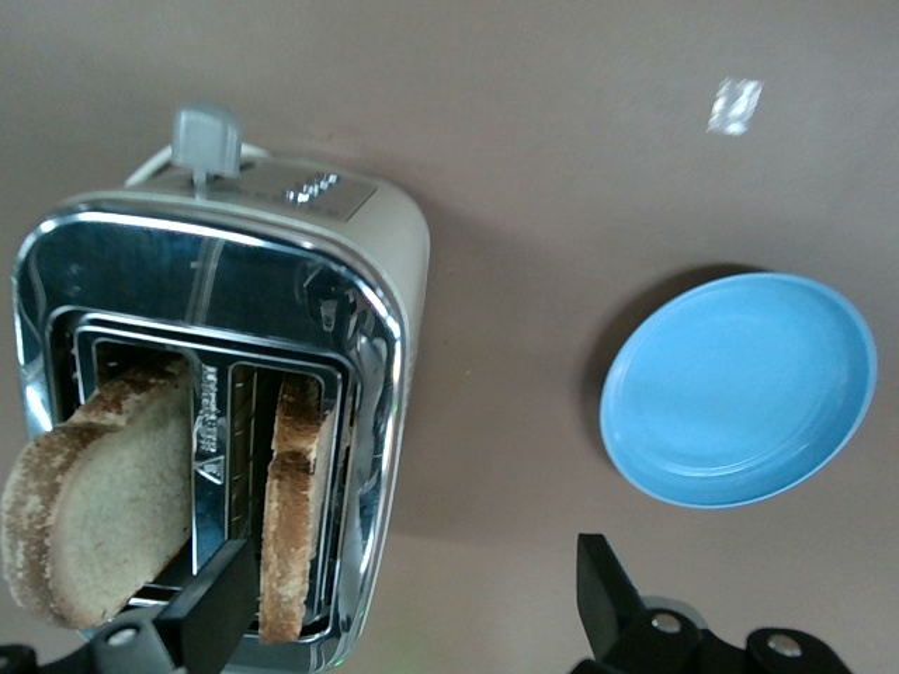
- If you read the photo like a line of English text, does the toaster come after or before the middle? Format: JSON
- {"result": "before"}
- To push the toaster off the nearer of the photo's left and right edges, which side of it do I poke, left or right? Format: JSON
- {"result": "right"}
